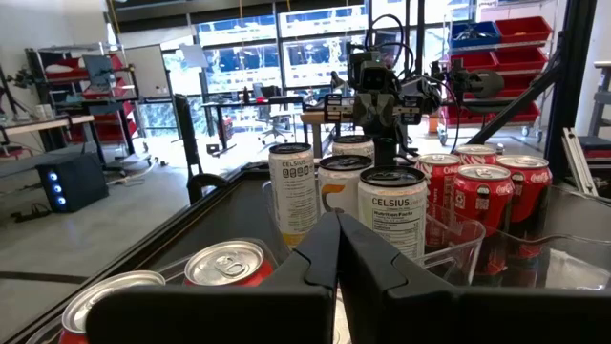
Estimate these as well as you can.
Which has the lower depth value, the spot at pixel x=129, y=208 or the spot at pixel x=273, y=122? Use a full sentence.
Measured from the camera, the closer of the spot at pixel x=129, y=208 and the spot at pixel x=273, y=122 is the spot at pixel x=129, y=208.
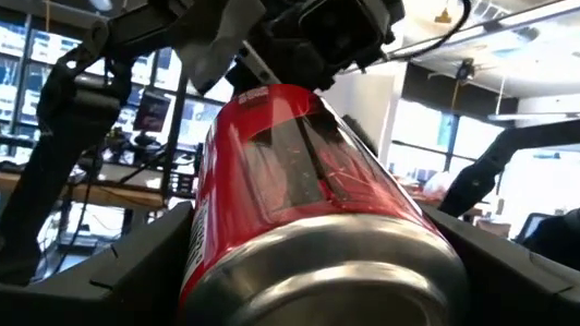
Which has the lower depth value, the spot at pixel x=109, y=92 or the spot at pixel x=422, y=253? Use a full sentence.
Measured from the camera, the closer of the spot at pixel x=109, y=92 and the spot at pixel x=422, y=253 is the spot at pixel x=422, y=253.
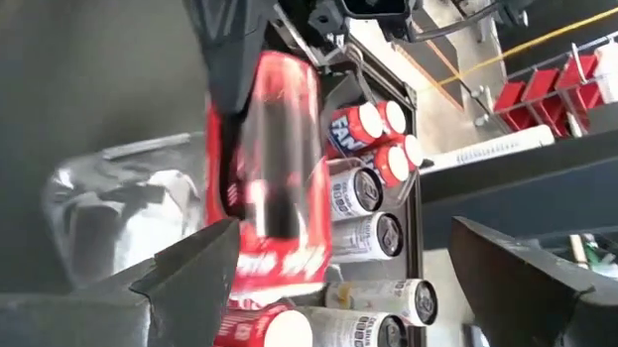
Which has the lower depth value, the spot at pixel x=546, y=30 or the spot at pixel x=298, y=260? Use a full sentence.
Measured from the camera, the closer of the spot at pixel x=546, y=30 and the spot at pixel x=298, y=260 is the spot at pixel x=298, y=260.
